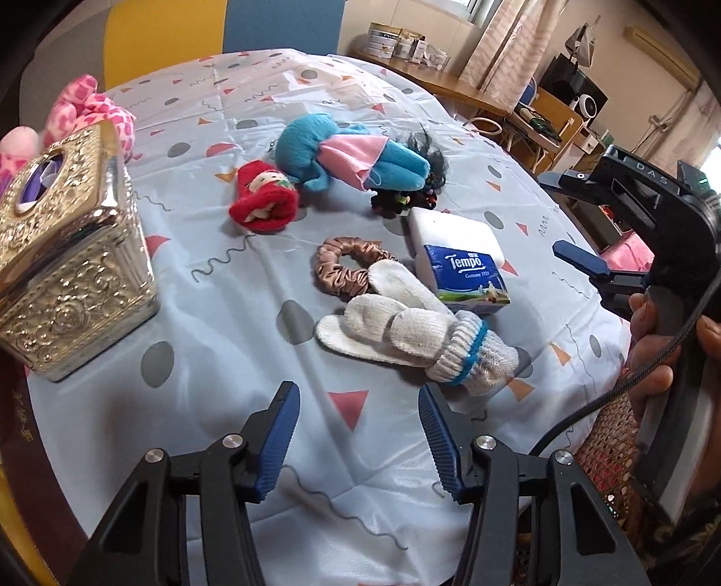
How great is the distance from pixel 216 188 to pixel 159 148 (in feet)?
0.480

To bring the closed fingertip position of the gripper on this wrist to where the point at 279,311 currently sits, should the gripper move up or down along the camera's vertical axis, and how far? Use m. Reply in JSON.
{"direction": "up", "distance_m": 0.037}

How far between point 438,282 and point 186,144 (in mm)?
338

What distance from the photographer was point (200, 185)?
0.724ft

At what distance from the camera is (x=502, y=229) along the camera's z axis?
0.307 metres

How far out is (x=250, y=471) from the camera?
0.206 ft

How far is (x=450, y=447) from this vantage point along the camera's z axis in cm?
7.5

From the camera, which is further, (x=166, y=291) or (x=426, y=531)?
(x=166, y=291)

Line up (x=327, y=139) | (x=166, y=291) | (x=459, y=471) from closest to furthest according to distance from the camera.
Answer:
(x=459, y=471)
(x=166, y=291)
(x=327, y=139)

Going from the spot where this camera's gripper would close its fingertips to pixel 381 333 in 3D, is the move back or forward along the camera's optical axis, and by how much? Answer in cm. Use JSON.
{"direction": "forward", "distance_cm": 4.0}

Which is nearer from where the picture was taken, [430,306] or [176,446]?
[176,446]

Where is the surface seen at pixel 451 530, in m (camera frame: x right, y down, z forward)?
(0.059, 0.136, 0.128)

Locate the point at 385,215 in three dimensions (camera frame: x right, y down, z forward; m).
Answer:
(0.027, -0.098, 0.259)

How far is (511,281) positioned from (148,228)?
353mm

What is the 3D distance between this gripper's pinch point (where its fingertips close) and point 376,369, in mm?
48

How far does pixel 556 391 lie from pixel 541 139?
1.630 meters

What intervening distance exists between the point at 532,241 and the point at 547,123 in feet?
5.196

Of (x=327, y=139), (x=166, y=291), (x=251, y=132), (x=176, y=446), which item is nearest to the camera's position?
(x=176, y=446)

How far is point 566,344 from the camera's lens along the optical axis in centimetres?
23.5

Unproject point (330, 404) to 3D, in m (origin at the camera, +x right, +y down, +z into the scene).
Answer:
(-0.017, 0.053, 0.159)

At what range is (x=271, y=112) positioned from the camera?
0.302m

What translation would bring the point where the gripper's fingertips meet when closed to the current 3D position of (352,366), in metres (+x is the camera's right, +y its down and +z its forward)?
(-0.003, -0.002, 0.044)

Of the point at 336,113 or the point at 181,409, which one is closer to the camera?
the point at 181,409

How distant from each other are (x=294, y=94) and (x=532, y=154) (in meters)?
1.833

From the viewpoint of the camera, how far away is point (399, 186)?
217mm

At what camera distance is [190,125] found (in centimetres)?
27.6

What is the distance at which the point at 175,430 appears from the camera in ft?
0.409
